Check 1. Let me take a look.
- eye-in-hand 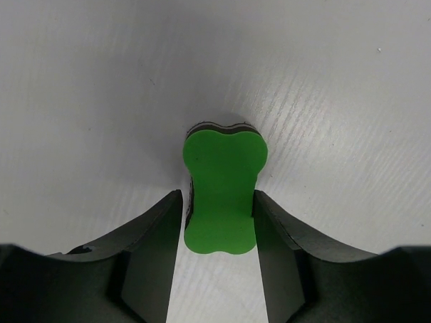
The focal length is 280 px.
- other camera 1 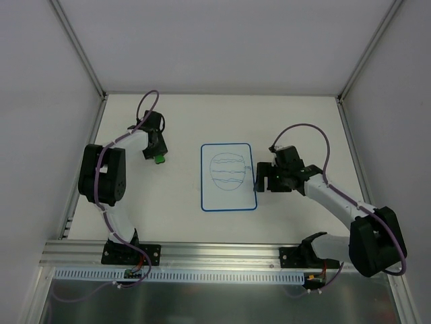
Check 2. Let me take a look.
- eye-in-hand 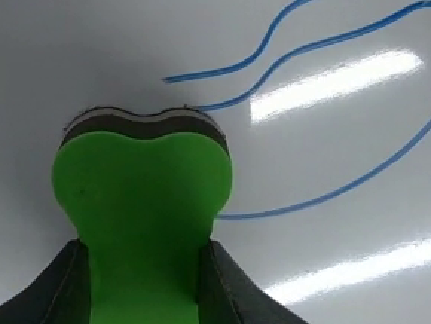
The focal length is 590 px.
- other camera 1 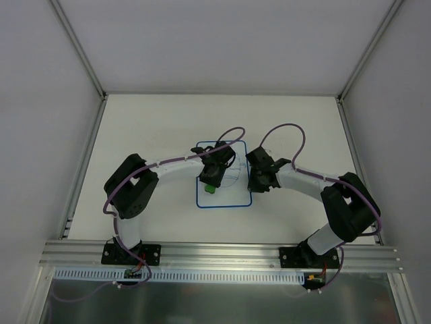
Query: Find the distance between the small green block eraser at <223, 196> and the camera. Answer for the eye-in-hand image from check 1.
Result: 141 mm
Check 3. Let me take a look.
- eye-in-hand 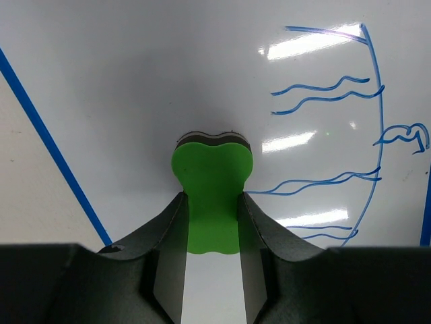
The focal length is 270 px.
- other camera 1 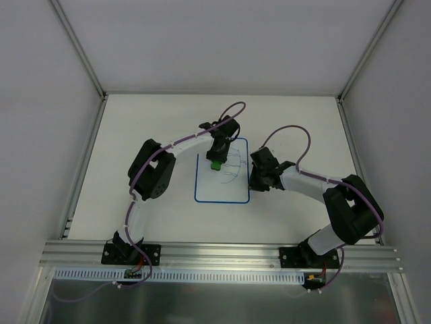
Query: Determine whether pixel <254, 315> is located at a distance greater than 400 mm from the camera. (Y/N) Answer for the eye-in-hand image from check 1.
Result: N
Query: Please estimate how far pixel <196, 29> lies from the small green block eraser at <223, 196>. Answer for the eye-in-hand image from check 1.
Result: 81 mm
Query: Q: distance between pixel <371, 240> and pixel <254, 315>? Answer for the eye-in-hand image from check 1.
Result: 98 mm
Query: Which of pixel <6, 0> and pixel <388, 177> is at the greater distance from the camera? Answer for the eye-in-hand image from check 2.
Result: pixel <388, 177>
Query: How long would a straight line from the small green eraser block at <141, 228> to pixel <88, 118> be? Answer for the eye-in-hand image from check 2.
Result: 29 mm
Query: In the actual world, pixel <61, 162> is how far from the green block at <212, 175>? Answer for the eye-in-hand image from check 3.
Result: 94 mm
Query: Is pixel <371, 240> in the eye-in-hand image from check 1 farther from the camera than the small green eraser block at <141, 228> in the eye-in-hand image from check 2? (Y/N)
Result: Y
